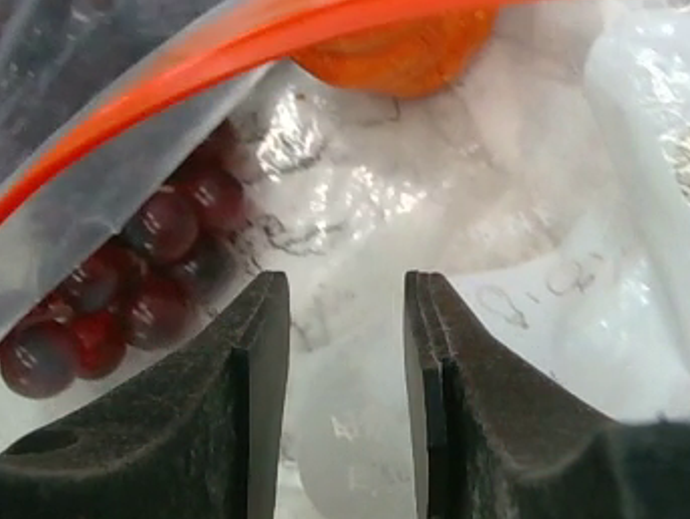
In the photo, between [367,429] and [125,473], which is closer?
[125,473]

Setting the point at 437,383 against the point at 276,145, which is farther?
the point at 276,145

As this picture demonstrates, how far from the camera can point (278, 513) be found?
0.197 meters

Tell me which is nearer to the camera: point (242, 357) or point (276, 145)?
point (242, 357)

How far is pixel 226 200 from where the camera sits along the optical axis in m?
0.216

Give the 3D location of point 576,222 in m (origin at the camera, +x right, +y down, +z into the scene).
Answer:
(0.057, -0.009, 0.192)

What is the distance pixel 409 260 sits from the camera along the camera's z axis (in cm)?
20.6

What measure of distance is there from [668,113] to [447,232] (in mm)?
62

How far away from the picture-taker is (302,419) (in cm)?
20.3

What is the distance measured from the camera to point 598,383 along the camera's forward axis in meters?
0.178

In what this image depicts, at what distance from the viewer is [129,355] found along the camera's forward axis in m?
0.223

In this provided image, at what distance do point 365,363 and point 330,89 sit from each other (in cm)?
8.5

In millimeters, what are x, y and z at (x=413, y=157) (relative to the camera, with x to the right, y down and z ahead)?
(19, -28, 217)

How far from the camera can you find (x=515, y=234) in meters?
0.197

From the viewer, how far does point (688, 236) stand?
17.6 centimetres

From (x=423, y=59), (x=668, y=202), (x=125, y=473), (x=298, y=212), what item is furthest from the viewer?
(x=298, y=212)

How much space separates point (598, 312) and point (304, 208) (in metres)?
0.086

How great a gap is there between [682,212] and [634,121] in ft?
0.087

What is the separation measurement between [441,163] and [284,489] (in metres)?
0.092

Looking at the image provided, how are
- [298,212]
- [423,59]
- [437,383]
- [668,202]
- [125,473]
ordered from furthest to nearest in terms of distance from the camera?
[298,212] > [423,59] > [668,202] > [437,383] > [125,473]

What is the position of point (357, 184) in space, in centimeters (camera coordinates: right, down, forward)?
(0.3, -2.1, 22.1)

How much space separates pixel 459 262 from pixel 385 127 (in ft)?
0.157

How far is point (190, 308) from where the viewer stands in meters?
0.220
